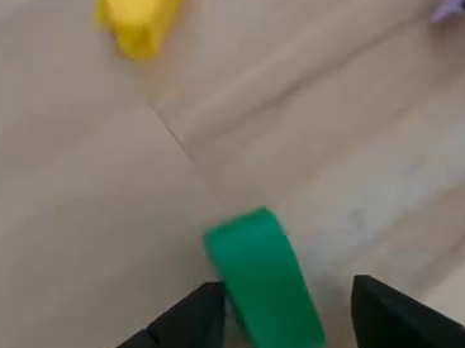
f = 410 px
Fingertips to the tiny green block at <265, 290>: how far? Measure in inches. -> My estimate: 0.6 inches.
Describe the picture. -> A green block lies on a wood-grain surface between two dark gripper fingers, with a yellow object and a bit of something purple near the top edge.
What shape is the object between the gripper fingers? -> It is a rectangular block.
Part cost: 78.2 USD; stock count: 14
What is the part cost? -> 78.2 USD
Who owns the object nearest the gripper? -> I can't tell from the photo who owns it.
